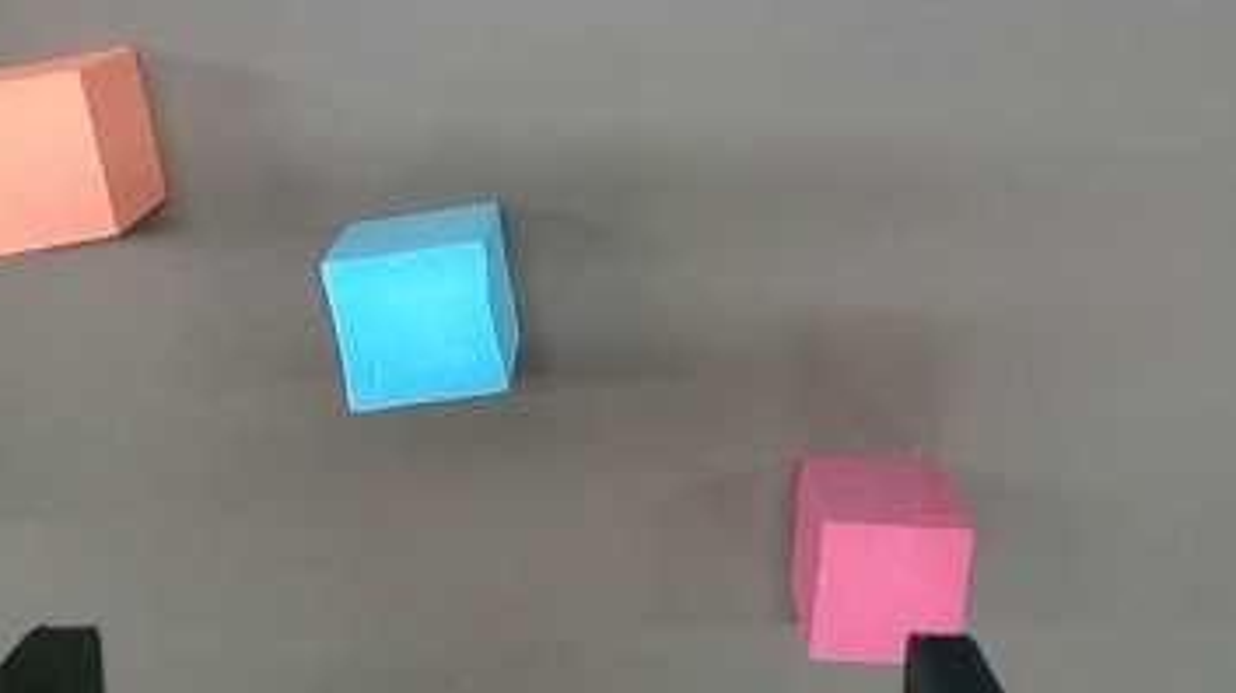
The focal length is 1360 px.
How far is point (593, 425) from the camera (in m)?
0.57
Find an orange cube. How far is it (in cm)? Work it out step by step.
Location: (43, 152)
Edge pixels: (27, 68), (62, 243)
Size in the image = √((62 - 27)² + (243 - 68)²) = 178 px
True size ≈ 6.4 cm
Distance from the camera = focal length × true size / size in the image = 1360 × 6.4 / 178 = 48.9 cm
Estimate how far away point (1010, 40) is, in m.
0.54
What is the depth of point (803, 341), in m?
0.56
